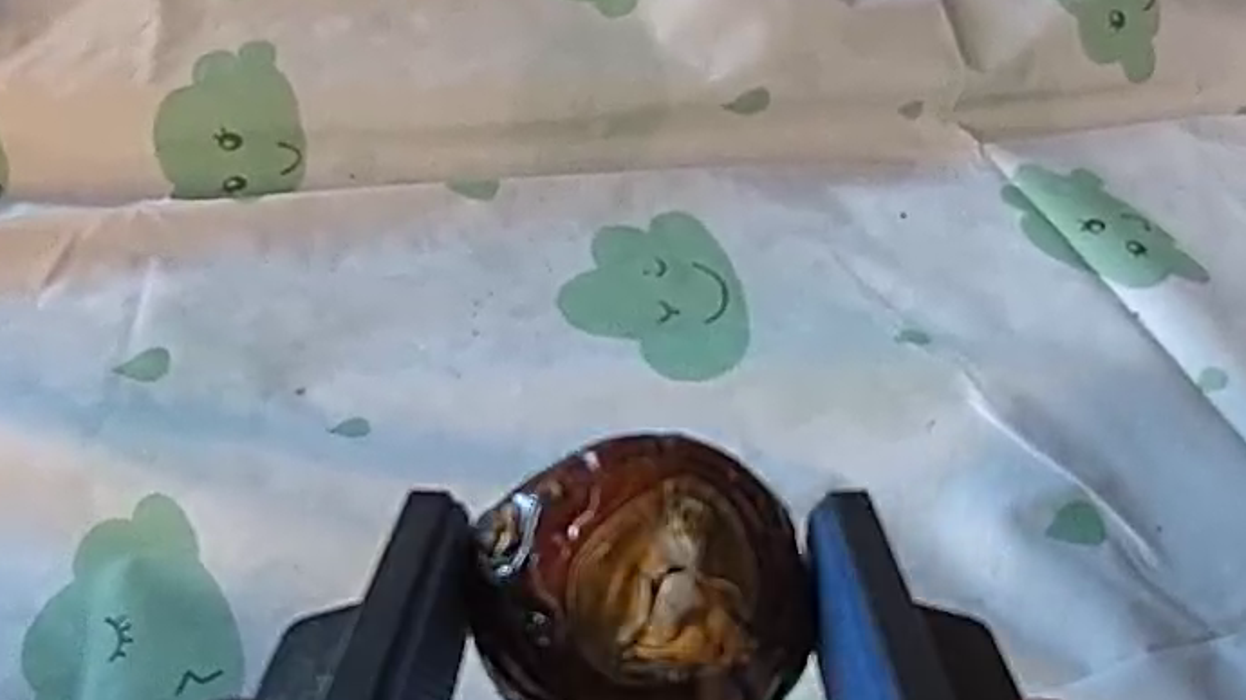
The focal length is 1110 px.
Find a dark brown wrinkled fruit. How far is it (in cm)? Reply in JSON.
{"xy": [641, 608], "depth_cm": 10.2}
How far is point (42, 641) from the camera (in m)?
0.17
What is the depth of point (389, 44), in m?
0.31
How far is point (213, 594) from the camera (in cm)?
18.3
